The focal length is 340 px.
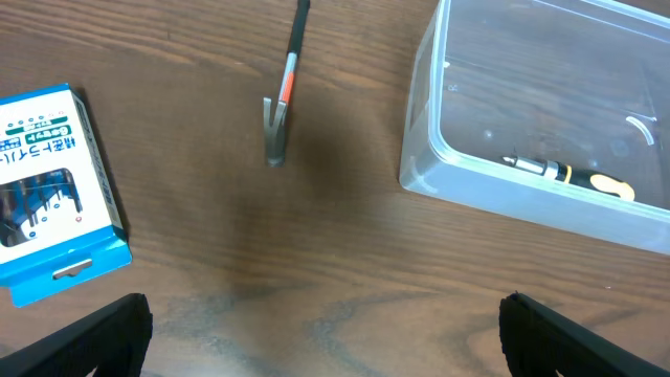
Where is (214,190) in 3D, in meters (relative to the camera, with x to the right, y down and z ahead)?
(-0.100, 0.001, 0.275)

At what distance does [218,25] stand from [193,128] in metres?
0.112

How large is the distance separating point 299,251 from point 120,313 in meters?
0.194

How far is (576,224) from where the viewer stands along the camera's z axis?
11.66 inches

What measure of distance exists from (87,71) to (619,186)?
486 mm

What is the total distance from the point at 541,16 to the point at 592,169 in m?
0.160

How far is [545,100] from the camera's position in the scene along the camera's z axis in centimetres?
36.3

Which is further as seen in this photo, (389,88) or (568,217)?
(389,88)

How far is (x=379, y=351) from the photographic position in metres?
0.257

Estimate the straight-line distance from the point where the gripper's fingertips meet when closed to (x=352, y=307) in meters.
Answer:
0.179

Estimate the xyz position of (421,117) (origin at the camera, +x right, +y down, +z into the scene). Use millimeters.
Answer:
(62, -53, 251)

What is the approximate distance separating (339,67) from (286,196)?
14.2 cm

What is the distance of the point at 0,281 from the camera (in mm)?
214

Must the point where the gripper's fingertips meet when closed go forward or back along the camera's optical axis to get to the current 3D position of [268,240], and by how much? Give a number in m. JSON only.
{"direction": "forward", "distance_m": 0.174}

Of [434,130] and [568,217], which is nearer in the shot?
[434,130]

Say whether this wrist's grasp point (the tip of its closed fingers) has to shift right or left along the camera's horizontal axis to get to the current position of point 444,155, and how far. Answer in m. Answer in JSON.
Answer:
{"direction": "right", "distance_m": 0.070}

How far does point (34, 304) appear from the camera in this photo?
0.230 meters

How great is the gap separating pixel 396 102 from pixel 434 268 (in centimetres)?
16.0

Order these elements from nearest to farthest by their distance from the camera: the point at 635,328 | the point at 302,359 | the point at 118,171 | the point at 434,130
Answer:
the point at 434,130 → the point at 302,359 → the point at 118,171 → the point at 635,328

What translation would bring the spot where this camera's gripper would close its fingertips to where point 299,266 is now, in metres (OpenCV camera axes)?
(-0.028, 0.027, 0.172)

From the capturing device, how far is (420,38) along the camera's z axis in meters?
0.362

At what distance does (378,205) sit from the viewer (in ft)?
0.965

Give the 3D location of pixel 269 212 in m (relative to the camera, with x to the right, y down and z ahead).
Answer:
(-0.055, 0.019, 0.277)

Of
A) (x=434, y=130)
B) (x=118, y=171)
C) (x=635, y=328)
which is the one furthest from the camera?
(x=635, y=328)

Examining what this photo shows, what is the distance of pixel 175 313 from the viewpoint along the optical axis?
0.242 m

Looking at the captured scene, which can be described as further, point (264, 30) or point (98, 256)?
point (264, 30)

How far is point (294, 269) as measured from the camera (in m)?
0.266
